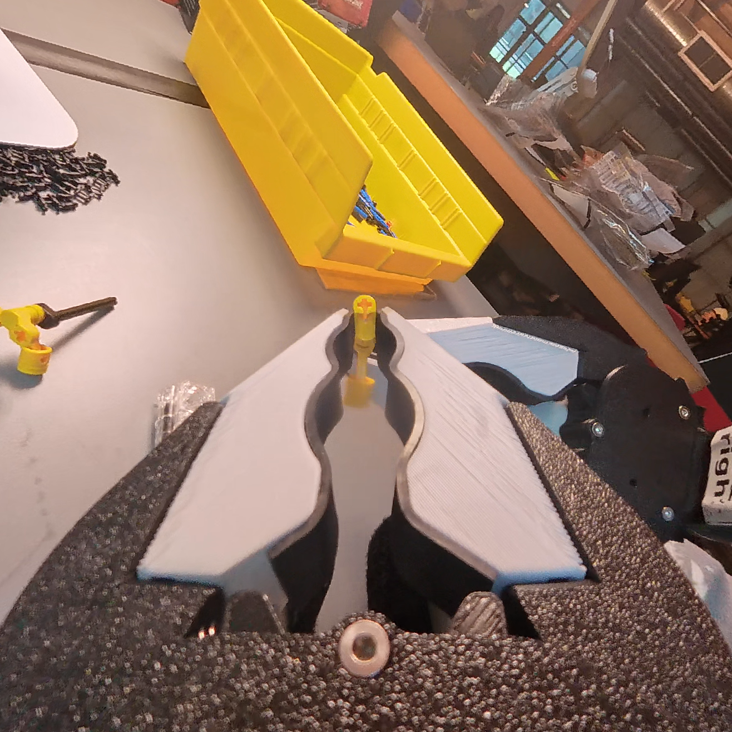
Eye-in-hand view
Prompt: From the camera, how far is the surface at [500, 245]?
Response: 61.7 cm.

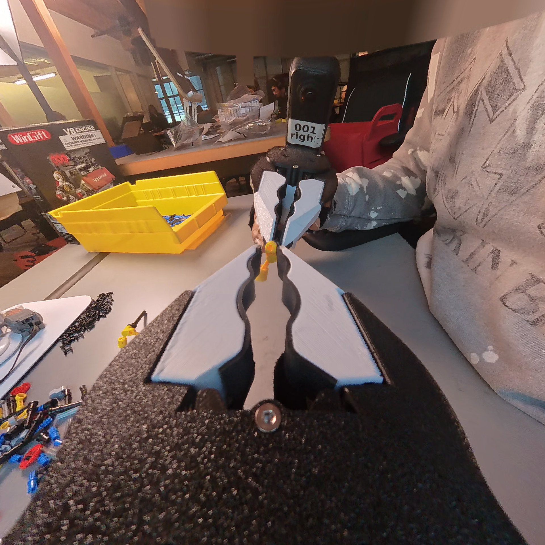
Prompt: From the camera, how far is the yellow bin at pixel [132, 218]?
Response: 40.7 cm.

